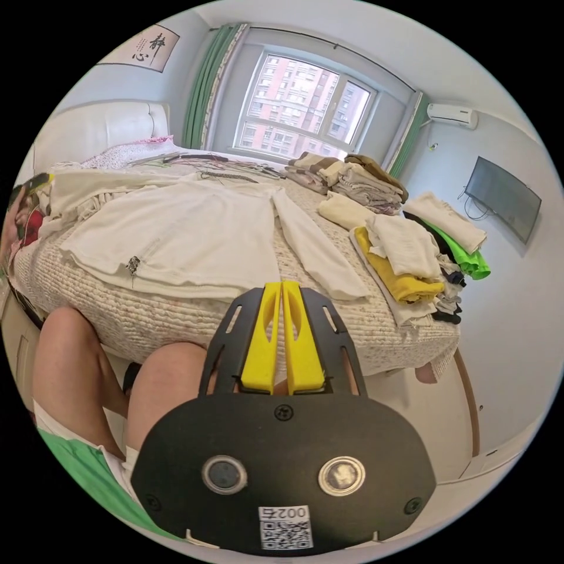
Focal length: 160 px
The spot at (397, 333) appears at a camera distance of 32.5 centimetres.
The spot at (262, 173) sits 94.2 centimetres from the camera.
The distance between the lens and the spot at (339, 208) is 60.8 centimetres.
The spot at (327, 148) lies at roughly 220.2 centimetres from the camera.
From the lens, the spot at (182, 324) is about 22.5 centimetres away.
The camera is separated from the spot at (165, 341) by 23.4 centimetres.
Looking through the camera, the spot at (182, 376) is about 16.3 centimetres away.
